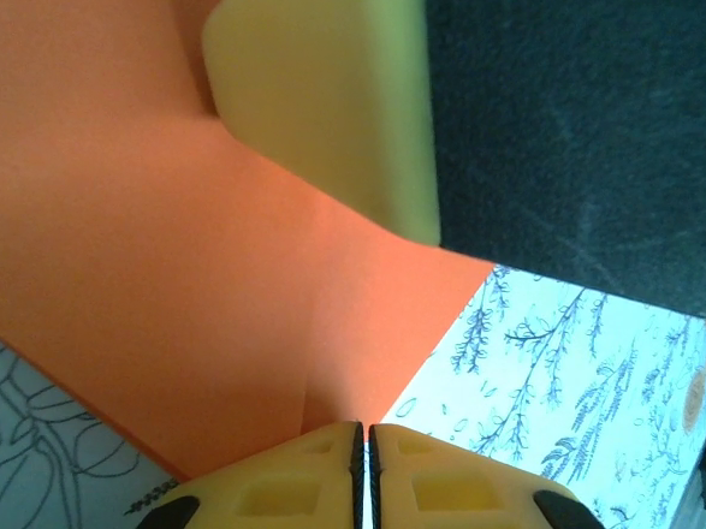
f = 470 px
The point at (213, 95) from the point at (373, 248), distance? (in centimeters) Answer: 4.3
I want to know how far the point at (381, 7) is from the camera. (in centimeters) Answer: 4.0
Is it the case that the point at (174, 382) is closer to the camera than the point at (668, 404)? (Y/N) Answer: Y.
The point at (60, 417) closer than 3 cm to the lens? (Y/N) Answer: N.
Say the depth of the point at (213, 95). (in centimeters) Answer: 6.8
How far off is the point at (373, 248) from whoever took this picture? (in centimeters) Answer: 9.6
